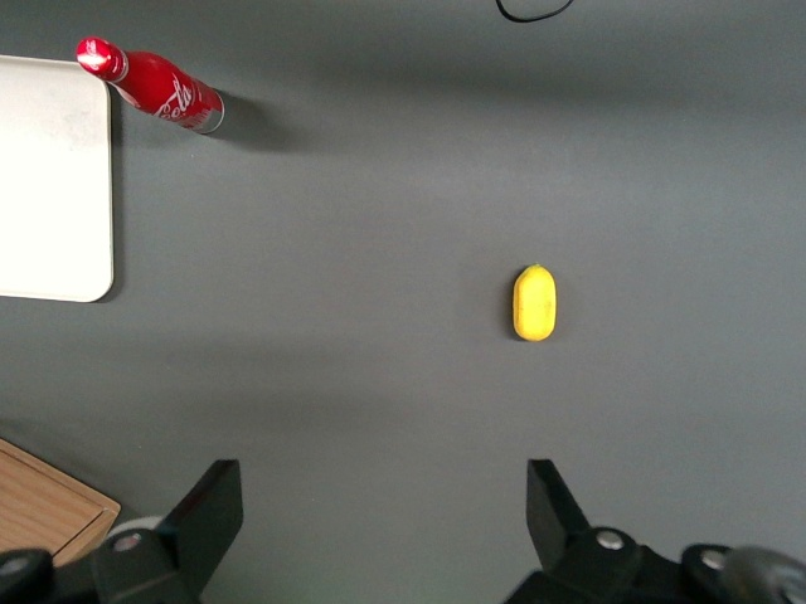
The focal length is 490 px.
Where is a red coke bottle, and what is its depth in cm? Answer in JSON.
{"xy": [161, 92], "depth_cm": 42.6}
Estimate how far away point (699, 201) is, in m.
0.564
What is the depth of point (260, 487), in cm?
61.3
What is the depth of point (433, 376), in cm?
59.3
